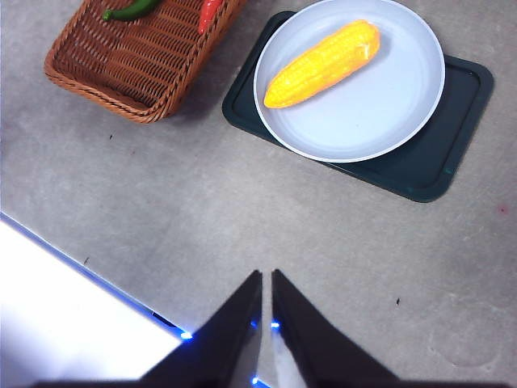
- Would you mind estimating how wide the orange-yellow corn is in inches? Answer in JSON.
- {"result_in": 1.7}
- How far does the camera sit from the black tray in inches? Answer in JSON.
- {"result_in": 14.6}
- what depth is the orange-yellow corn at
Give it in inches. Answer in JSON.
- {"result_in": 14.8}
- Need depth of the plate from the camera. Give it in inches. Answer in JSON.
- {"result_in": 15.7}
- Sanity check: how long is the orange-yellow corn really in inches? Answer in JSON.
- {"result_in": 5.5}
